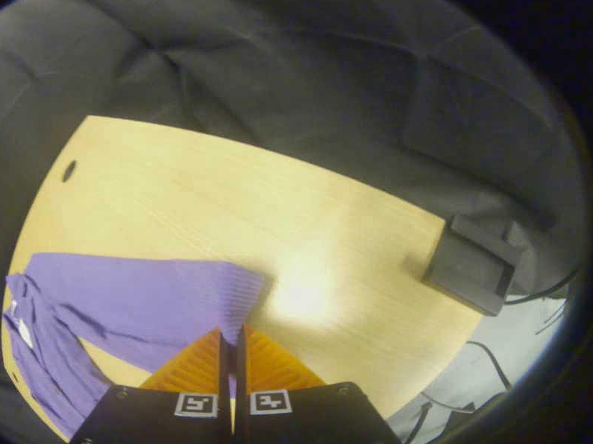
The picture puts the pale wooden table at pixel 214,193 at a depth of 21 cm.
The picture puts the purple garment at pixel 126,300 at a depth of 18 cm.
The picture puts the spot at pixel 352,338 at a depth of 15 cm.
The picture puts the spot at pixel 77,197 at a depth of 26 cm.
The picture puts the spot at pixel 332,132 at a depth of 53 cm.
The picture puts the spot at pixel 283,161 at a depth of 20 cm.
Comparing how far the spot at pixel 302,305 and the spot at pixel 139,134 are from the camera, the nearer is the spot at pixel 302,305.
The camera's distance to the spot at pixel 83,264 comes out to 20 cm.
